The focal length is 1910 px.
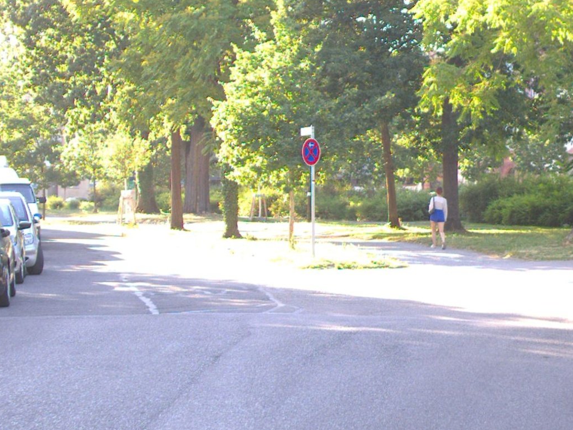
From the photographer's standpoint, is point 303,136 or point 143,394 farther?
point 303,136

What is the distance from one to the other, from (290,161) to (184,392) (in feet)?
110

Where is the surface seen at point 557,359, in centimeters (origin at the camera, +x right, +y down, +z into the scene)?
(261, 138, 1832)

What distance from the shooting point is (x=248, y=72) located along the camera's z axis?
59921 mm

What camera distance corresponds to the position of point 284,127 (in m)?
48.2

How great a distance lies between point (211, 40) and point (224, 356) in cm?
4269

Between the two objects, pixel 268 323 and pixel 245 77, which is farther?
pixel 245 77

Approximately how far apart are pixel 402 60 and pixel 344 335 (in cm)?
3784

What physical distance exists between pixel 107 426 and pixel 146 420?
443 millimetres

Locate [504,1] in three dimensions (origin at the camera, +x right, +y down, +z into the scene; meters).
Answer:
(4.67, -4.53, 40.75)

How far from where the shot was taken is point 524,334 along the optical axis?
21.2m

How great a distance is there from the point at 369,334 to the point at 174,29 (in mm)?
41697

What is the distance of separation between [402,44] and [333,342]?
39753mm

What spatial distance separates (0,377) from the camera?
16363 millimetres

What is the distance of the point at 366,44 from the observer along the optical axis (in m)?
59.3

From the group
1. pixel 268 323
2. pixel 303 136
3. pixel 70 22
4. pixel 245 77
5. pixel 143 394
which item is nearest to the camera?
pixel 143 394

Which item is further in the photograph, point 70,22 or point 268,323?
point 70,22

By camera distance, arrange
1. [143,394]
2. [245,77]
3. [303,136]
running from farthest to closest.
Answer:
[245,77]
[303,136]
[143,394]

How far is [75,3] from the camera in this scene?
69.6 m

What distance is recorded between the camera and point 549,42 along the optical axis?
4804cm

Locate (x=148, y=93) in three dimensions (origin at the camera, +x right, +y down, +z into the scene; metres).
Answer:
(-4.76, -4.16, 66.11)

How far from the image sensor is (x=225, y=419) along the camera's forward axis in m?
13.0

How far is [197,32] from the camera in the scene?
58992 mm
